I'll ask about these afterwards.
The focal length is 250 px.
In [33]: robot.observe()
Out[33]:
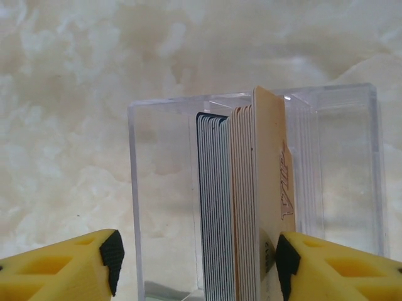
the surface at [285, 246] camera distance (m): 0.084
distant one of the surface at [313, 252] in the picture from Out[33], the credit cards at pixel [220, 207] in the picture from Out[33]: credit cards at pixel [220, 207] in the picture from Out[33]
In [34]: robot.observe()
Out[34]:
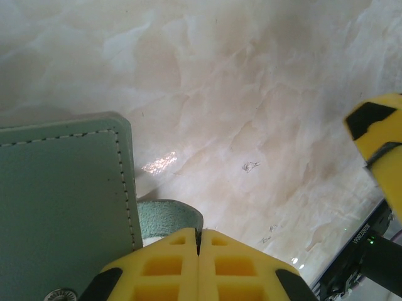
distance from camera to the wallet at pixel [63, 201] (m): 0.079
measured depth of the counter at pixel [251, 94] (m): 0.142
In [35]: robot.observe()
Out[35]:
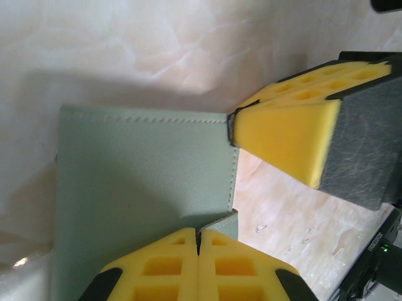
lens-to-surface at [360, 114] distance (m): 0.085
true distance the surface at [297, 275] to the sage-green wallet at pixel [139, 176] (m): 0.056
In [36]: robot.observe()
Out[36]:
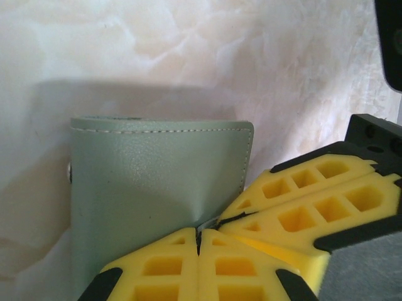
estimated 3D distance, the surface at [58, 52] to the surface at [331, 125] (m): 0.230
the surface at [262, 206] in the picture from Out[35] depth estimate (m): 0.161
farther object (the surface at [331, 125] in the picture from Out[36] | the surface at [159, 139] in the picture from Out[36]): surface at [331, 125] in the picture from Out[36]
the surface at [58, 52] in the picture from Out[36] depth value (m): 0.067
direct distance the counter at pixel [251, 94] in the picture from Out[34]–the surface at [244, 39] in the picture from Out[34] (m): 0.030
